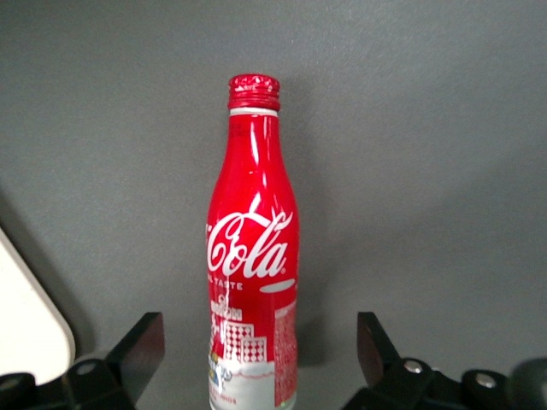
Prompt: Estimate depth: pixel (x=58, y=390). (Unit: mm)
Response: 94 millimetres

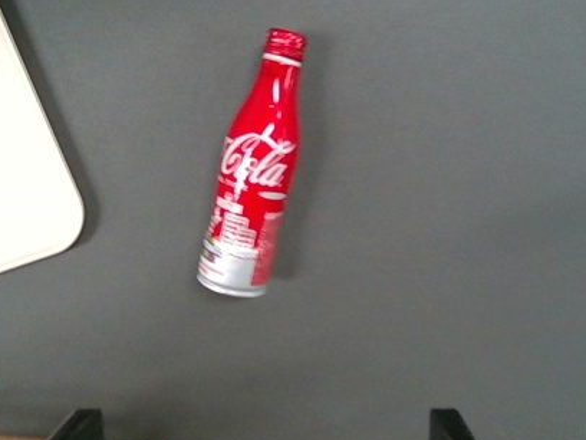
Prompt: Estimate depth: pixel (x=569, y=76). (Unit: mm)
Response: 408 millimetres

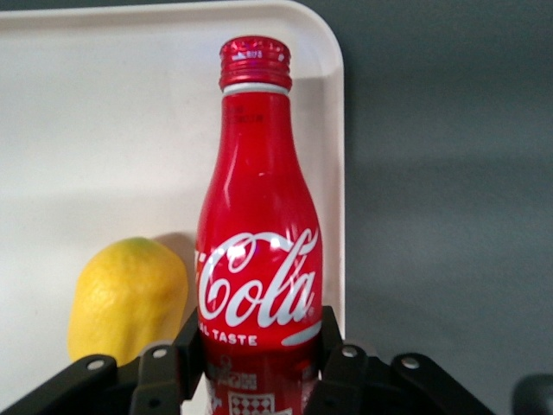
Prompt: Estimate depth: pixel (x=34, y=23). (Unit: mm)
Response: 178 millimetres

